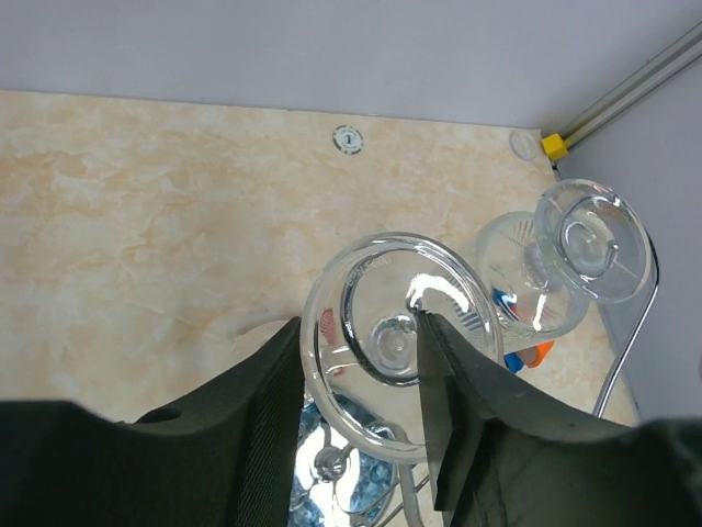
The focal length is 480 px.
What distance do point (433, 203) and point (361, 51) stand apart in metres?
0.207

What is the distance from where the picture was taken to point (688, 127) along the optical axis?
0.597 m

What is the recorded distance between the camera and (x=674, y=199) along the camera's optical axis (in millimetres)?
621

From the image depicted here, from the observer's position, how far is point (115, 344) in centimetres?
43.0

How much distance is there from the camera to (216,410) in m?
0.077

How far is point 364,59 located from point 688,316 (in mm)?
536

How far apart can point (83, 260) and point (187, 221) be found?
10.0 cm

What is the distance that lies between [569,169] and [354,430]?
761mm

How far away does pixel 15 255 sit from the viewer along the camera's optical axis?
424mm

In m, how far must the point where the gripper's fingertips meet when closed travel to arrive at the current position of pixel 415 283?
0.021

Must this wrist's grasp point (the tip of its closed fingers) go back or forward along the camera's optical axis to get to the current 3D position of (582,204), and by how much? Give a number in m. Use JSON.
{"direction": "forward", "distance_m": 0.056}

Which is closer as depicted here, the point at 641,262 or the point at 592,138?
the point at 641,262

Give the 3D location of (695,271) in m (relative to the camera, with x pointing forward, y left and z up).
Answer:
(0.601, -0.453, -0.011)

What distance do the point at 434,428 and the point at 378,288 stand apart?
55 millimetres

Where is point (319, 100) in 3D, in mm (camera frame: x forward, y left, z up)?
(579, 38, 198)

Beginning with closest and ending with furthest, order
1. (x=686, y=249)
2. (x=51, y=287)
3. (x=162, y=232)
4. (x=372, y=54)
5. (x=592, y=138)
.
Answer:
(x=51, y=287)
(x=162, y=232)
(x=372, y=54)
(x=686, y=249)
(x=592, y=138)

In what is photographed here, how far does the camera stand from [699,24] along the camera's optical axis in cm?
55.8

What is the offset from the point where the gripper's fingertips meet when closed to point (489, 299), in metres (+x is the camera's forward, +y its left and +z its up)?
(0.013, -0.043, 0.007)

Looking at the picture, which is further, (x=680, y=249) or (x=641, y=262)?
(x=680, y=249)

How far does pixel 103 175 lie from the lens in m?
0.475

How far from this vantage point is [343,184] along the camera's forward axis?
573mm

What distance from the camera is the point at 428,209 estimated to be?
0.607m

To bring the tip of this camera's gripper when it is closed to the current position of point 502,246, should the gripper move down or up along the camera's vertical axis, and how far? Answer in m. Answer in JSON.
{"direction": "up", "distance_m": 0.028}

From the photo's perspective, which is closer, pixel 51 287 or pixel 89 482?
pixel 89 482

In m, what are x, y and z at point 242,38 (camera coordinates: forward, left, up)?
(0.467, 0.106, 0.220)

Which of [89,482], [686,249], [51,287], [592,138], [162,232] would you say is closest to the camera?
[89,482]

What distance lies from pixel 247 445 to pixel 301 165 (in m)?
0.512
